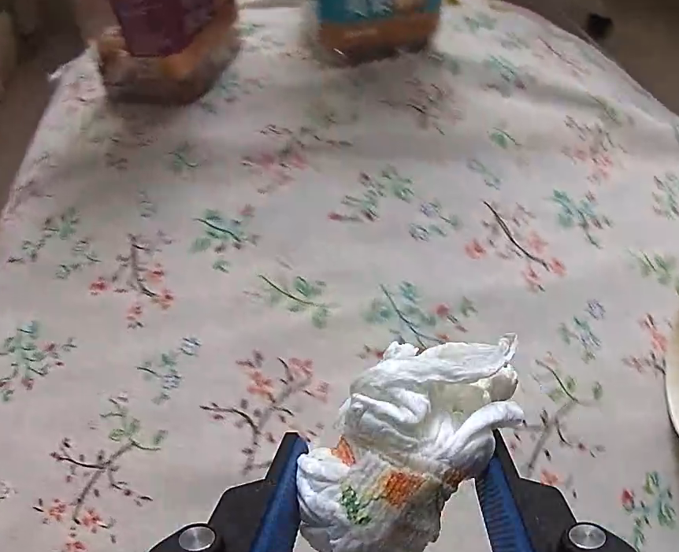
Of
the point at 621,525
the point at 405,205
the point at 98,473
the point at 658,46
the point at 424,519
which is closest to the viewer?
the point at 424,519

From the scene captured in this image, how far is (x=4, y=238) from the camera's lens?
0.875 feet

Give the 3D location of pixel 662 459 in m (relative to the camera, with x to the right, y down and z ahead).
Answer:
(0.150, 0.083, 0.179)

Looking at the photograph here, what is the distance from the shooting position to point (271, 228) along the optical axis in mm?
255

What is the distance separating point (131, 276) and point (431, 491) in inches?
8.10

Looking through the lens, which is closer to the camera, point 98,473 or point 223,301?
point 98,473

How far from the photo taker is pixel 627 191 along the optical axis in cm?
27.0

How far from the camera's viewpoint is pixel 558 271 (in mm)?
236

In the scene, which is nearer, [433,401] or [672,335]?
[433,401]

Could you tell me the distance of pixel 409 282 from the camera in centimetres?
23.4

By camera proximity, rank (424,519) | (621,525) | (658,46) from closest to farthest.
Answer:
(424,519)
(621,525)
(658,46)

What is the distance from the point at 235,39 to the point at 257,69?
0.04m

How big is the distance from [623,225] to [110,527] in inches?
12.35

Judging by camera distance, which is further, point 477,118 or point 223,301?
point 477,118

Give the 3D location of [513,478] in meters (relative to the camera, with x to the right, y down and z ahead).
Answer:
(0.035, 0.041, 0.088)

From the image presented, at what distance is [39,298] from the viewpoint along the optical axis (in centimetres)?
23.8

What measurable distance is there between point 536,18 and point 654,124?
0.17m

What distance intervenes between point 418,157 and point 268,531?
241 mm

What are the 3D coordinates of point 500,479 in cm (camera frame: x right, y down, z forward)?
(3.3, 4.2, 9.0)

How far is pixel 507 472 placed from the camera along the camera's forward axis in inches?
3.54

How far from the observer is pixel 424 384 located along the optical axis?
98mm

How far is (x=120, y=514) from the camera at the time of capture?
17.7 centimetres

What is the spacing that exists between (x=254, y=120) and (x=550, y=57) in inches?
9.60
